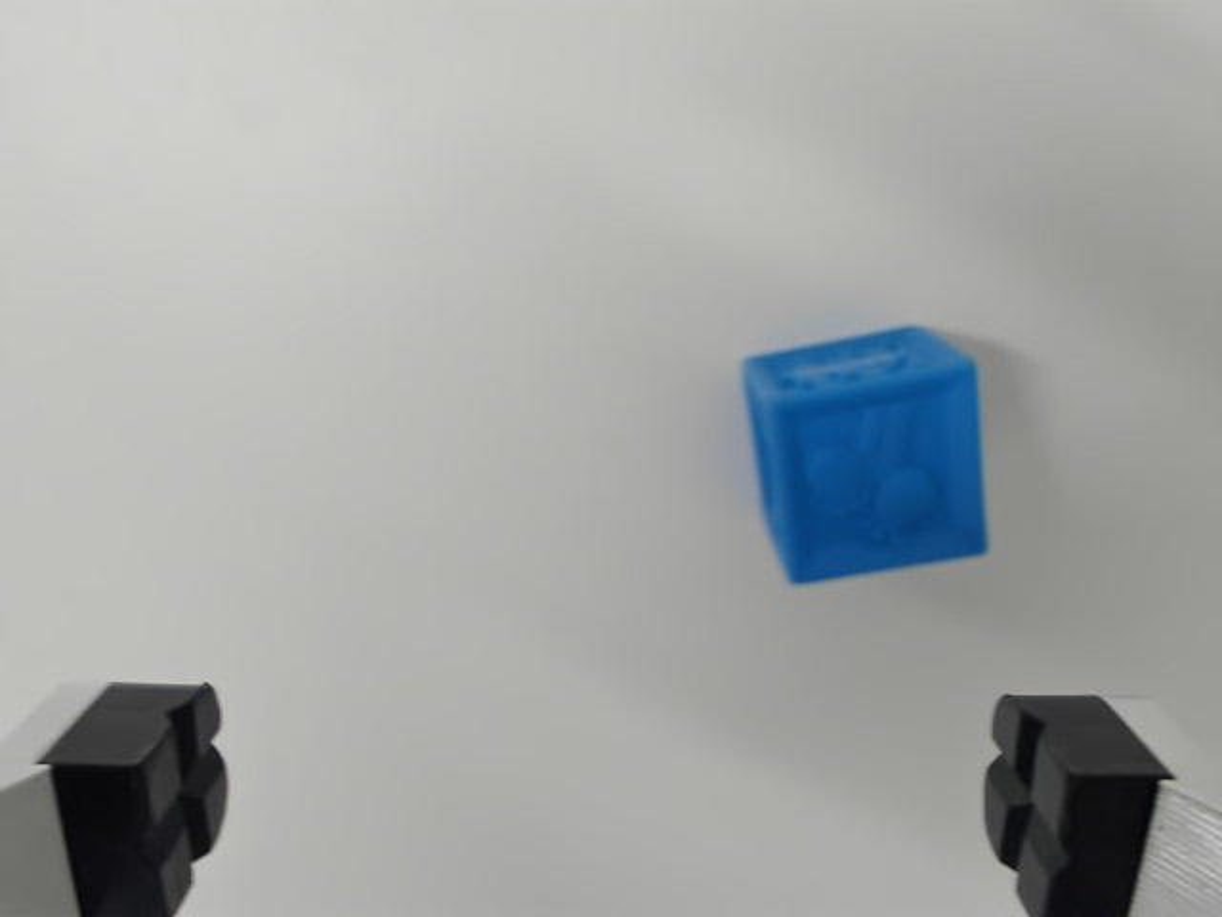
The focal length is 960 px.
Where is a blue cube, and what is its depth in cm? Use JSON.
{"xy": [863, 421], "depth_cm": 25.5}
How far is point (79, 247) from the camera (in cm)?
28.4
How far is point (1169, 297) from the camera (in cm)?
29.6
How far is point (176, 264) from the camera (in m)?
0.29
